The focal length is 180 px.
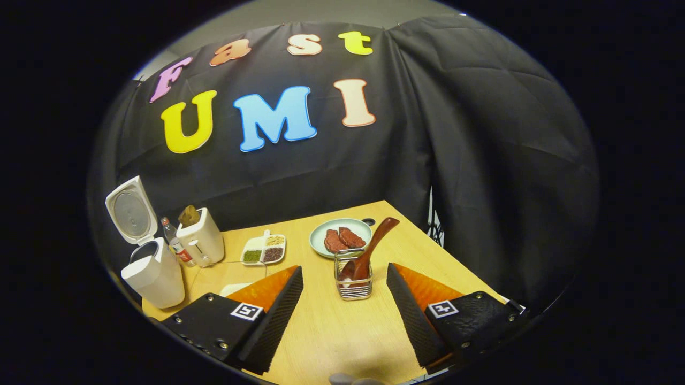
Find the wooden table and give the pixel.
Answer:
(332,334)

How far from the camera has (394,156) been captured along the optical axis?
824 millimetres

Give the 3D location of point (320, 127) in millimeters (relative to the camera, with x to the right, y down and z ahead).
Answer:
(-104, -350, 716)

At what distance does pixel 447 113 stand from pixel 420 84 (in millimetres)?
238

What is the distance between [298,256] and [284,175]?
1.372 feet

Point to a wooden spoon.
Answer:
[374,245]

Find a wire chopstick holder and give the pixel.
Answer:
[353, 286]

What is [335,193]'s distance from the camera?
0.82 metres

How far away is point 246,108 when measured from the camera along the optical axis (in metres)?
0.57

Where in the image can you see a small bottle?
(174, 245)

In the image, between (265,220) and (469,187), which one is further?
(265,220)

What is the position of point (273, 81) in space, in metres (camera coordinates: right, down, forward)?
(-0.319, -0.587, 0.565)

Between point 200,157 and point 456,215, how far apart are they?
1.20 meters

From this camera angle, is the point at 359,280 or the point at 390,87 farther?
the point at 390,87

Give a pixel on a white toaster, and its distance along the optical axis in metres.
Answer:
(200, 240), 0.369 metres

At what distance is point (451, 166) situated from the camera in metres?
0.66

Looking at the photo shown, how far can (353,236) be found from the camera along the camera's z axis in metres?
0.52

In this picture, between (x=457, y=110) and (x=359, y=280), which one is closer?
(x=359, y=280)

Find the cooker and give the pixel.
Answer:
[152, 274]

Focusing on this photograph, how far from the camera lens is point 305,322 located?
0.26 metres

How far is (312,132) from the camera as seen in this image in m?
0.71

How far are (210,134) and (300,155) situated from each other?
0.44 meters

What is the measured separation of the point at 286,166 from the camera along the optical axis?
2.359ft
